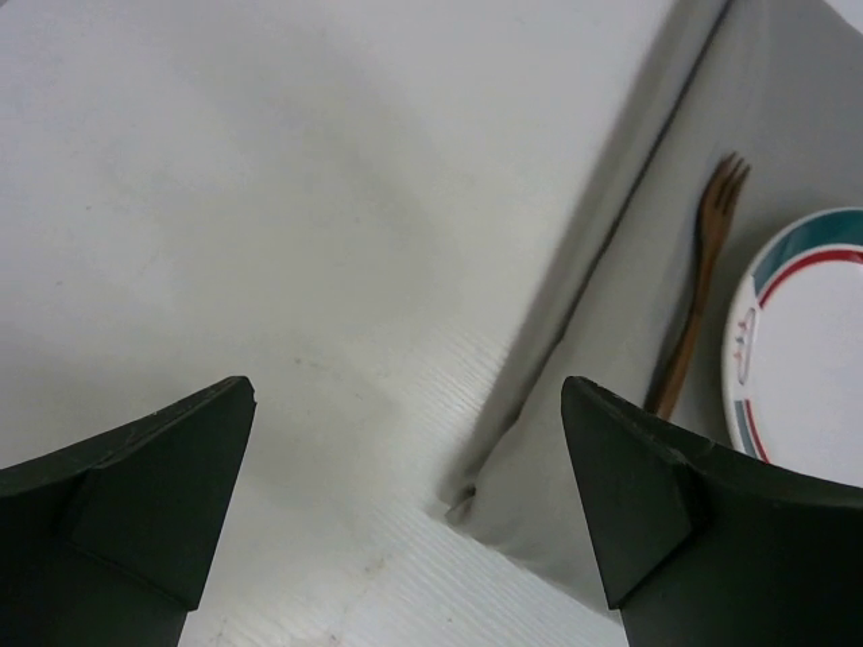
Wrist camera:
> How far in front of the tool tip does the fork sit along the gripper's axis, ignoring sideways offset?
Options: 265 mm | 85 mm | 150 mm | 48 mm
150 mm
> Based on this wrist cam shot, is the fork left of where the TCP is now?
Options: No | Yes
No
